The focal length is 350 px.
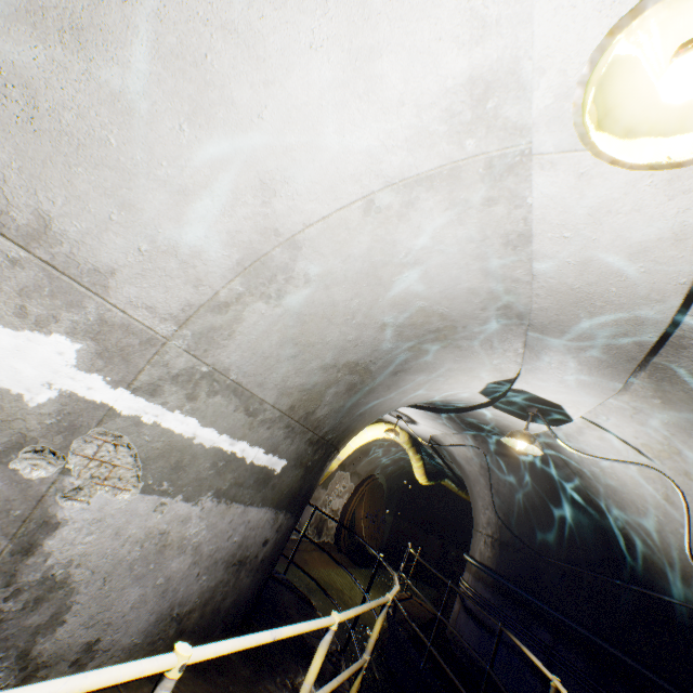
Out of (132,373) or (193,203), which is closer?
(193,203)

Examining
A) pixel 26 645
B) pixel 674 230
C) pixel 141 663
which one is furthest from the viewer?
pixel 26 645

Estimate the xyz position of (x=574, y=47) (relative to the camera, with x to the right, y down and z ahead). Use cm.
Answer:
(86, -112, 130)

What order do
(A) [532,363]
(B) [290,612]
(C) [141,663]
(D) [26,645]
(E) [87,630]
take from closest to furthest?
(C) [141,663], (D) [26,645], (E) [87,630], (A) [532,363], (B) [290,612]

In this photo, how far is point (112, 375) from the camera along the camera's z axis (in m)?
2.07

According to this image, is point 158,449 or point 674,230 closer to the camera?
point 674,230

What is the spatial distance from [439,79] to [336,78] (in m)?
0.48

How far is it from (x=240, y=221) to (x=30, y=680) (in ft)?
10.2

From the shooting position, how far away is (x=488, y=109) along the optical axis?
1687 millimetres

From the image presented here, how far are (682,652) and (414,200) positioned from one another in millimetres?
5395

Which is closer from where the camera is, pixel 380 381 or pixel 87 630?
pixel 87 630

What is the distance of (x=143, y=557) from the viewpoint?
256 centimetres

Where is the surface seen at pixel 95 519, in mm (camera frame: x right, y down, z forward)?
(-1611, 1110, 2227)

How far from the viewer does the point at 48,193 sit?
5.15 ft

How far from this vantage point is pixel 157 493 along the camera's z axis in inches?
99.6

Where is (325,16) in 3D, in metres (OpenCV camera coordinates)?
(-0.09, -1.37, 1.44)

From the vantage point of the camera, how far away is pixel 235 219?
6.69ft

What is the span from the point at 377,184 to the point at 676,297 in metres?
1.88

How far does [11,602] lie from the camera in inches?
77.4

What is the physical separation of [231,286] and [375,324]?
52.2 inches

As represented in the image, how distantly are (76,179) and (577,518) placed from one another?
7.02m

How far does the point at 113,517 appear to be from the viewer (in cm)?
231

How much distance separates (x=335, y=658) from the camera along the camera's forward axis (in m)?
4.34
